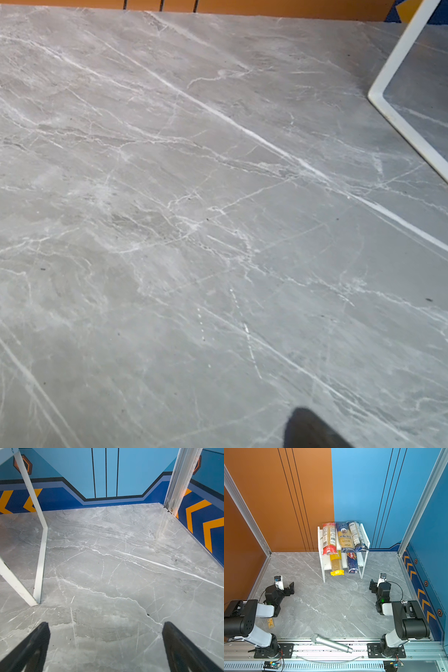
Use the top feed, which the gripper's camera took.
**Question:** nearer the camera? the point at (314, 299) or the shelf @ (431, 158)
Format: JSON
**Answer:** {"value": "point at (314, 299)"}

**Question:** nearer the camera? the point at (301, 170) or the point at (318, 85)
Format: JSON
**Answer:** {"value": "point at (301, 170)"}

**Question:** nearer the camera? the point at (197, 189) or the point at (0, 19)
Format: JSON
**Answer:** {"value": "point at (197, 189)"}

